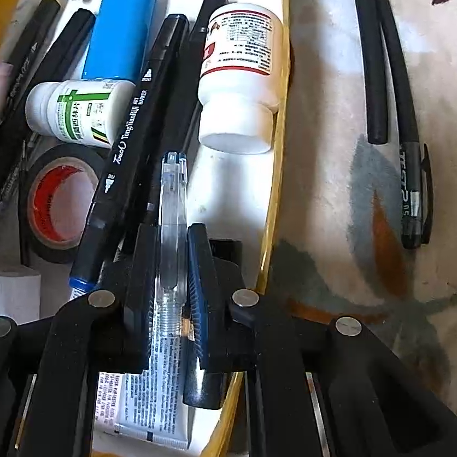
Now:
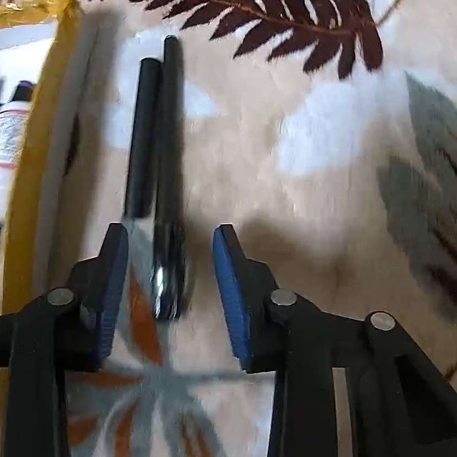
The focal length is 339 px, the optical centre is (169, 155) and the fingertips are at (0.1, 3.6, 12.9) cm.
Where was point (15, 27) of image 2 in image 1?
out of view
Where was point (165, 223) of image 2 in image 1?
[414, 146]
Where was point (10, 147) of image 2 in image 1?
[253, 50]
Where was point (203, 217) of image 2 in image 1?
[434, 144]
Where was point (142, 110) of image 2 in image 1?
[372, 35]
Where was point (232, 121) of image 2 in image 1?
[443, 58]
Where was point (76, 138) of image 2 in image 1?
[292, 58]
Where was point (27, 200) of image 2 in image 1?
[284, 111]
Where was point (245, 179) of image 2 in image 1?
out of view
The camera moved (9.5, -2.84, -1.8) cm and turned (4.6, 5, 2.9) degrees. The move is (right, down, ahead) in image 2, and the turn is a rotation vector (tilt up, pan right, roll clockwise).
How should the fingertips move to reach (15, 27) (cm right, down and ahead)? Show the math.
Same point in image 1: out of view, so can't triangulate
Estimated depth ≈ 20.2 cm
Right of the camera ≈ -10.5 cm
Down from the camera ≈ -8.7 cm
From the fingertips = (right, down, depth) - fingertips = (-10.5, -8.7, 20.2) - (0.1, 3.6, 12.9) = (-10.6, -12.3, 7.3) cm
Is that point where the fingertips would close? no
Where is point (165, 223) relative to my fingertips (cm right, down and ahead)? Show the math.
Same point in image 1: (414, 146)
Lens distortion: too large to triangulate
Estimated depth ≈ 14.4 cm
Right of the camera = (x - centre x) × depth / focal length = (165 - 169) × 14.4 / 339 = -0.2 cm
Down from the camera = (y - centre y) × depth / focal length = (223 - 155) × 14.4 / 339 = 2.9 cm
From the fingertips = (right, down, depth) - fingertips = (-0.2, 2.9, 14.4) - (0.1, 3.6, 12.9) = (-0.3, -0.7, 1.5) cm
Is that point where the fingertips would close? no
